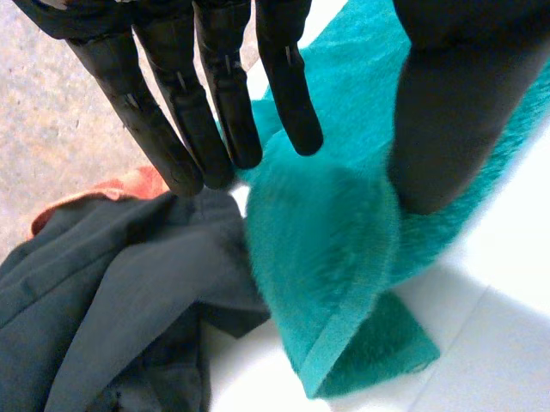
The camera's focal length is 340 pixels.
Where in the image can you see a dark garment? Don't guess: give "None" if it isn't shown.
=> (113, 292)
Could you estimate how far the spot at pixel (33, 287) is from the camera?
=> ~18.2 centimetres.
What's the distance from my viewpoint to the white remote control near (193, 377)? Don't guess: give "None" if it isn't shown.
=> None
